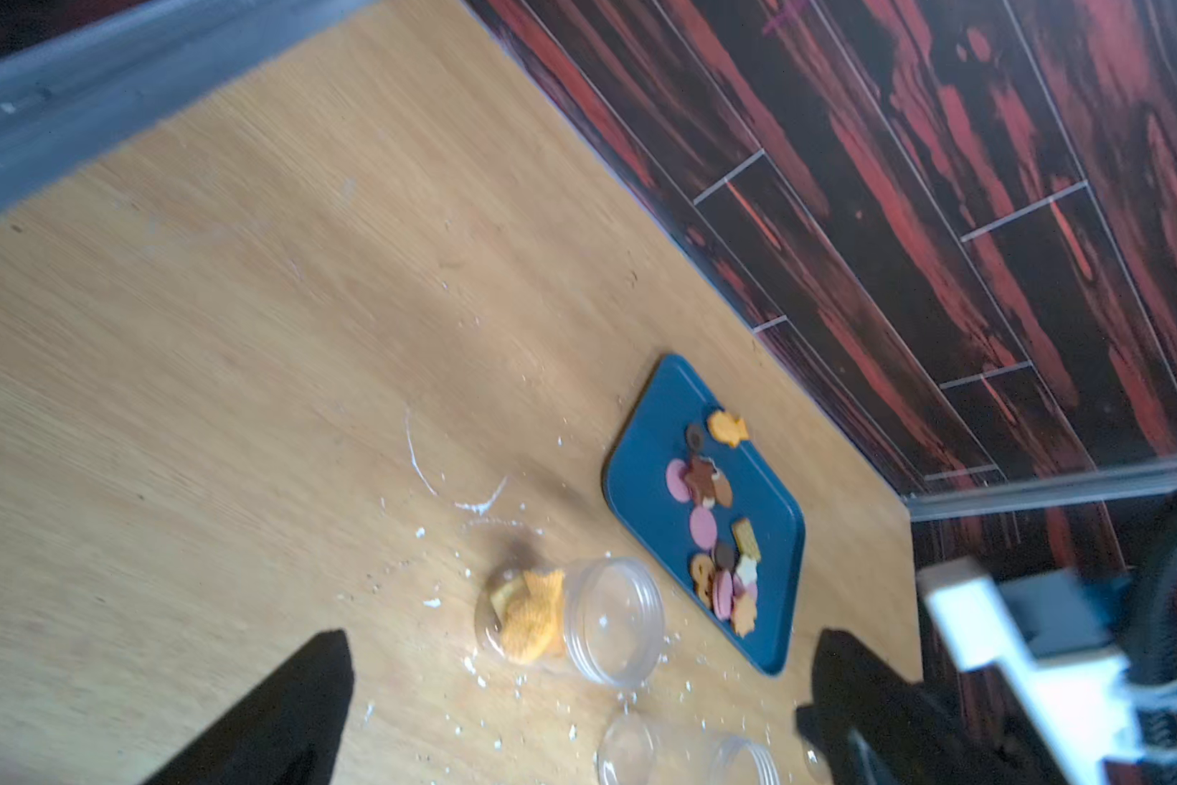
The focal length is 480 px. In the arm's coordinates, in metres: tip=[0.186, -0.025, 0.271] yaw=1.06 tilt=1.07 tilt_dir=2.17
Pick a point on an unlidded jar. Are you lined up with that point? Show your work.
Unlidded jar: pixel (613, 618)
Spot straight below the gripper: (288, 631)
Offset right in the image ≈ 0.143 m
Offset up in the image ≈ 0.007 m
Image right, in the arm's axes = (cos(yaw), sin(yaw)) = (cos(1.06), sin(1.06)) = (0.489, 0.872)
Image up, in the arm's axes = (-sin(yaw), cos(yaw)) = (-0.872, 0.489)
Move = offset right · image right + offset up · image up = 0.143 · (0.489, 0.872) + 0.007 · (-0.872, 0.489) = (0.064, 0.128) m
New position = tip + move = (0.186, -0.025) + (0.064, 0.128) = (0.250, 0.103) m
Length of the move = √(0.064² + 0.128²) = 0.143 m
Lined up (within 0.02 m)? 0.143 ≥ 0.02, so no
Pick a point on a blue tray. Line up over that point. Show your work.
Blue tray: pixel (651, 432)
Spot straight below the gripper: (288, 631)
Offset right in the image ≈ 0.312 m
Offset up in the image ≈ 0.179 m
Image right, in the arm's axes = (cos(yaw), sin(yaw)) = (cos(1.06), sin(1.06)) = (0.489, 0.872)
Image up, in the arm's axes = (-sin(yaw), cos(yaw)) = (-0.872, 0.489)
Move = offset right · image right + offset up · image up = 0.312 · (0.489, 0.872) + 0.179 · (-0.872, 0.489) = (-0.004, 0.360) m
New position = tip + move = (0.186, -0.025) + (-0.004, 0.360) = (0.182, 0.335) m
Length of the move = √((-0.004)² + 0.360²) = 0.360 m
Lined up before moving (within 0.02 m)? 0.360 ≥ 0.02, so no
